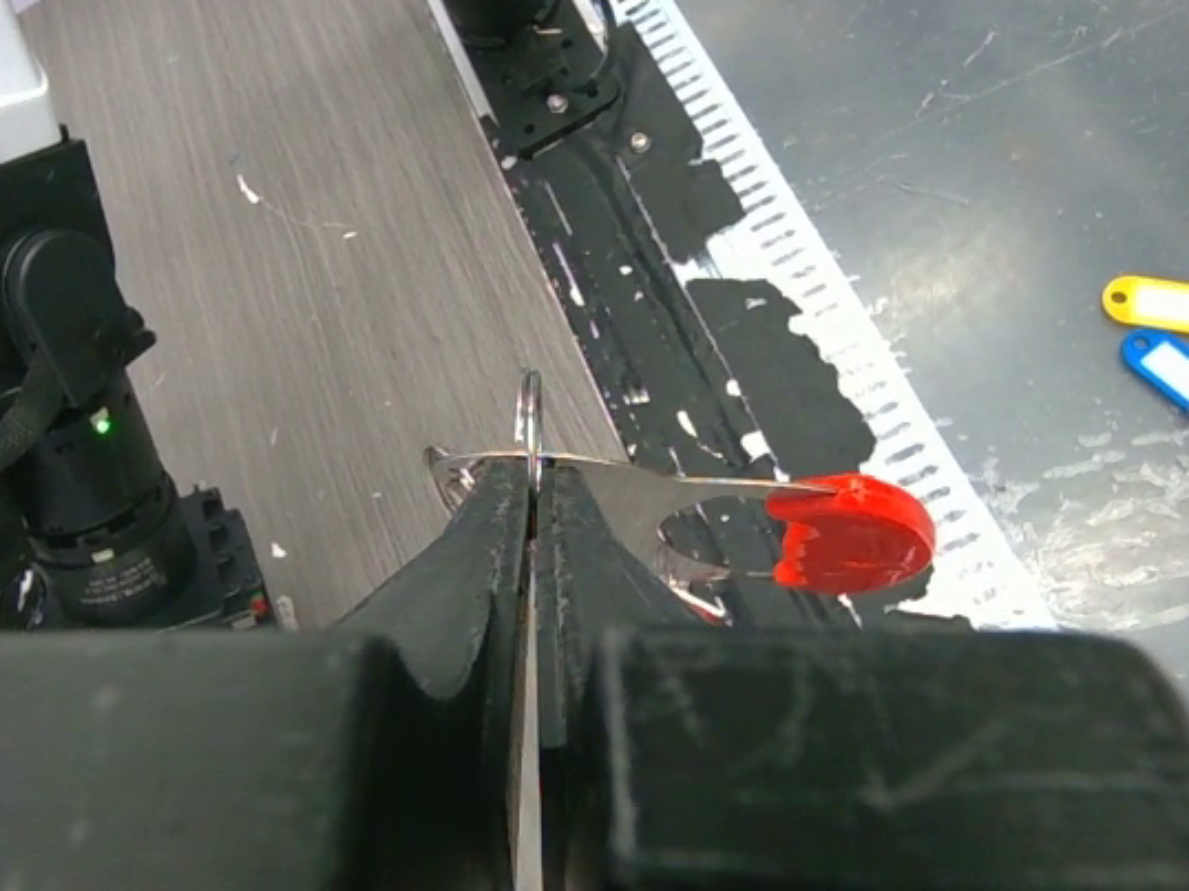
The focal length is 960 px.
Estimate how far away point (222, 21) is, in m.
0.66
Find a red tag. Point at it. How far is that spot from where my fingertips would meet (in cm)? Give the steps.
Where the fingertips would meet: pixel (527, 481), depth ≈ 14.9 cm
Red tag: pixel (858, 531), depth ≈ 17.0 cm
Forward = object depth - fingertip depth = 17.0 - 14.9 = 2.1 cm
Right of the fingertips ≈ 5.9 cm
Down from the fingertips ≈ 1.2 cm
Distance = √(forward² + right² + down²) = √(2.1² + 5.9² + 1.2²) = 6.4 cm
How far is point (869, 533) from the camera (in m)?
0.17
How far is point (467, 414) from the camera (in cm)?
49.3
